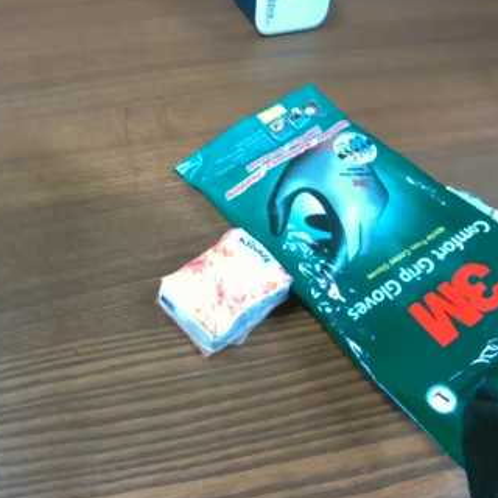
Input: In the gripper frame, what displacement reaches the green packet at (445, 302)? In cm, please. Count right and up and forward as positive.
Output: (14.4, -9.3, 18.0)
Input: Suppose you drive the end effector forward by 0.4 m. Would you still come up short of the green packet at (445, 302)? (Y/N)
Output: N.
